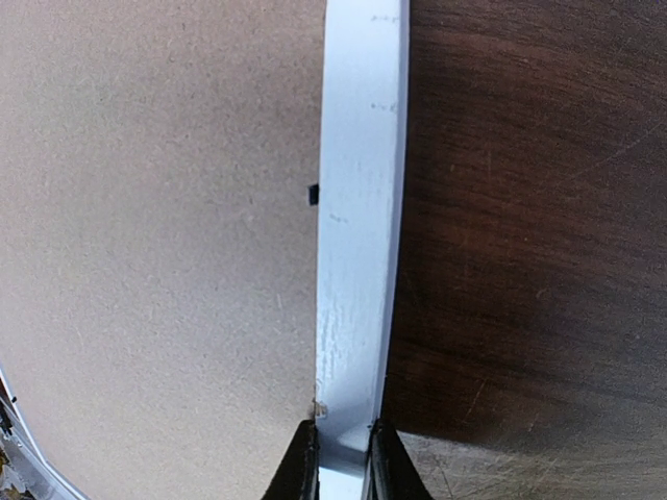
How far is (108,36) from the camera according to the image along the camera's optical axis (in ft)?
0.291

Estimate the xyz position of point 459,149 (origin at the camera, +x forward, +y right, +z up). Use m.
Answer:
(0.072, 0.026, 0.021)

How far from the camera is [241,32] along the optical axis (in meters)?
0.077

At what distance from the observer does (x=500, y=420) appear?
8.4cm

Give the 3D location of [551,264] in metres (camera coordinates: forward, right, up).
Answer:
(0.071, 0.049, -0.004)

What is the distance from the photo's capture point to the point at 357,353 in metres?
0.078

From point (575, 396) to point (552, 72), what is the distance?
82 millimetres

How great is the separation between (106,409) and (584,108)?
22.0cm

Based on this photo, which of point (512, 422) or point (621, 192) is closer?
point (621, 192)

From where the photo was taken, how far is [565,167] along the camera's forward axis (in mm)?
65

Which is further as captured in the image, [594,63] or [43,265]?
[43,265]

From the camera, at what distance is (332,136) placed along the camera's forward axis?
68 mm

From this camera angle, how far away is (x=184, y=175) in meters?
0.091

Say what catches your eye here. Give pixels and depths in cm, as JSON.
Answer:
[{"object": "backing board", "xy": [157, 230], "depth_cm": 9.8}]

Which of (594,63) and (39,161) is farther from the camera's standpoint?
(39,161)

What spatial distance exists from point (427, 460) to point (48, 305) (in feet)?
0.602

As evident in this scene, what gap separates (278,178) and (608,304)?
0.285ft

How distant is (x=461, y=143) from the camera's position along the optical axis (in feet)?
0.234
